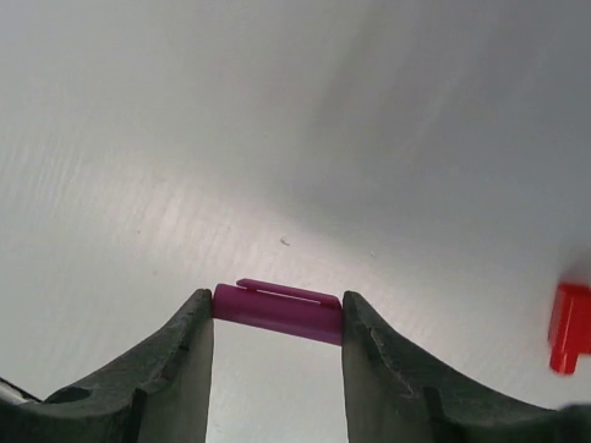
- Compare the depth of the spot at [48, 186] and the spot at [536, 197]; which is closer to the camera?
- Looking at the spot at [48, 186] and the spot at [536, 197], the camera sits closer to the spot at [536, 197].
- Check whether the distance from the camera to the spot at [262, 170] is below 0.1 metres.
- No.
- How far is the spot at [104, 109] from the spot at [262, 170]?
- As the crow flies, the spot at [104, 109] to the spot at [262, 170] is 0.070 metres.
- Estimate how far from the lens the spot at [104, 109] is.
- From where the picture was taken, the spot at [104, 109] is about 0.195 metres away.
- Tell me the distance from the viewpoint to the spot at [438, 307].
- Seen from the camera, the spot at [438, 307] lies at a depth of 0.192 metres.
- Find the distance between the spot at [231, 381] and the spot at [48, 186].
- The Euclidean distance from the spot at [231, 381] to the spot at [48, 186] measures 0.120 metres.
